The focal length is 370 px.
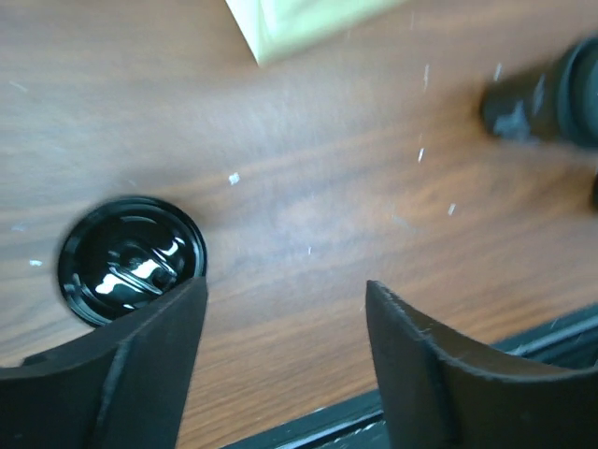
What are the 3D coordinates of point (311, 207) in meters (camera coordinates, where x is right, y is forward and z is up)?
(0.006, 0.312, 0.017)

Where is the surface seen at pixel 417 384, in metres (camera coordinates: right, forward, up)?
(0.027, 0.086, -0.038)

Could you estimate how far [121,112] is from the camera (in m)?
0.257

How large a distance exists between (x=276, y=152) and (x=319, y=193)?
5.0 cm

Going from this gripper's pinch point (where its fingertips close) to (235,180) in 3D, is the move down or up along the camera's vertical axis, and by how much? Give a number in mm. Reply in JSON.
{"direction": "up", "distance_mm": 62}

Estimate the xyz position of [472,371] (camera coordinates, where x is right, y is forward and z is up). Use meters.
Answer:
(0.029, 0.063, -0.025)

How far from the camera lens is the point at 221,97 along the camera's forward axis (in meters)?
0.277

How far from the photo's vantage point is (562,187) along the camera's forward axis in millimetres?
403

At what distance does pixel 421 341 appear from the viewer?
0.282 ft

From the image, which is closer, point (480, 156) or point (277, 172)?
point (277, 172)

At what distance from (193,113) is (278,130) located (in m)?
0.066

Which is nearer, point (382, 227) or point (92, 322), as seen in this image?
point (92, 322)

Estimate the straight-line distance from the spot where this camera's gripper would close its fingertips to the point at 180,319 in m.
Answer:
0.045

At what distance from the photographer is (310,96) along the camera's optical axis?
0.298 meters

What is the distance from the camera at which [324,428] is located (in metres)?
0.350

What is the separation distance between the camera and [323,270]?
32.5 cm

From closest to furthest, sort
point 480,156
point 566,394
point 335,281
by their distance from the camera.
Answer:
point 566,394 < point 335,281 < point 480,156

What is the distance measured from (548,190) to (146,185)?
406 millimetres

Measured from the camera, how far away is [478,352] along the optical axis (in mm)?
81

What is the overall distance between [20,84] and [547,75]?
0.371 metres

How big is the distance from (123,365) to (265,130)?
23.7 cm

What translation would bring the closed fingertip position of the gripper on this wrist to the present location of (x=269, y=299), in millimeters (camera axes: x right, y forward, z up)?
(-22, 164, -37)

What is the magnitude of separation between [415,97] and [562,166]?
204mm

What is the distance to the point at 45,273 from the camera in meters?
0.256

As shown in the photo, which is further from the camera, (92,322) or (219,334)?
(219,334)

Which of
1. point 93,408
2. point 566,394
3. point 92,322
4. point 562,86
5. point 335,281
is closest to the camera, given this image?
point 566,394

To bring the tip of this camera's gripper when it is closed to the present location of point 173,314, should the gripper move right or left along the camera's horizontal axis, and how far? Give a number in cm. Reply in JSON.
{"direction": "left", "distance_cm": 3.2}
